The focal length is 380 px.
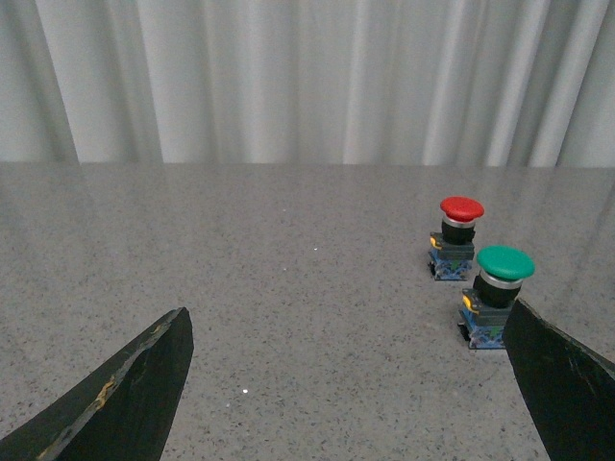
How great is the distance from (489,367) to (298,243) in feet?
0.75

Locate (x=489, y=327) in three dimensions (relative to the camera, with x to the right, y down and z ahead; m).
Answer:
(0.136, 0.068, 0.285)

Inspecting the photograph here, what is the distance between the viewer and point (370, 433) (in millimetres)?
233

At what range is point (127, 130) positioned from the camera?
2.159 ft

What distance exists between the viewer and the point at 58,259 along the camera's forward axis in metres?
0.40

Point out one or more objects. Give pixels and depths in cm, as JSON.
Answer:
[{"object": "green button", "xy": [499, 293], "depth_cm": 27.1}]

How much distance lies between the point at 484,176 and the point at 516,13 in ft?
0.80

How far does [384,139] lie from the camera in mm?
665

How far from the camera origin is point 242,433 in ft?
0.76

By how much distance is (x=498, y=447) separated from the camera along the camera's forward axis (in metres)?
0.23

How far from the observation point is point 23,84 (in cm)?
61.2

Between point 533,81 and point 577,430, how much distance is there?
0.69 meters

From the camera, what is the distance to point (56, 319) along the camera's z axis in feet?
1.05

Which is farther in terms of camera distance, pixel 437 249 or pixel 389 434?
pixel 437 249

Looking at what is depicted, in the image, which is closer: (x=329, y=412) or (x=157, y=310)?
(x=329, y=412)

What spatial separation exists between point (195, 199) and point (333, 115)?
0.27 meters

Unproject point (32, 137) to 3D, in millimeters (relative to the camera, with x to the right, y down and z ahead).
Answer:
(-470, -168, 650)

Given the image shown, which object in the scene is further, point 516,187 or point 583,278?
point 516,187
